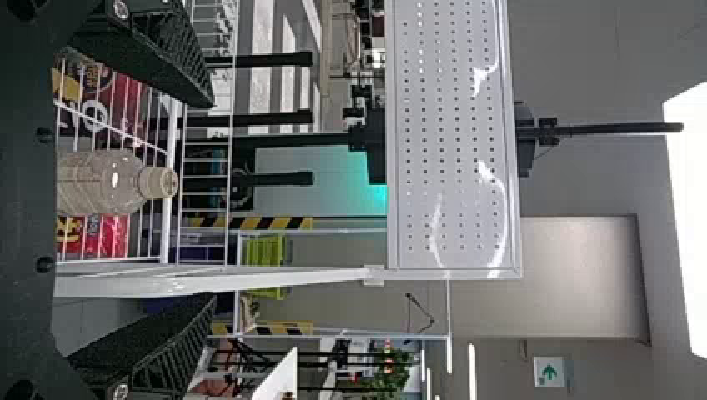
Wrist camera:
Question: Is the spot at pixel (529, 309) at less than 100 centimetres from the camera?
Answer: No.

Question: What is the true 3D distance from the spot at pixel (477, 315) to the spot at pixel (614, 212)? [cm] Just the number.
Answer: 111.9

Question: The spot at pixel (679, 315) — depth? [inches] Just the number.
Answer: 69.3

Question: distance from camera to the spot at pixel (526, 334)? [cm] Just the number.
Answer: 204.7

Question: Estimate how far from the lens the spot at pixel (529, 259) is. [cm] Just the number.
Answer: 210.3

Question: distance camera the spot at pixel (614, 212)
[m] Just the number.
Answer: 2.275

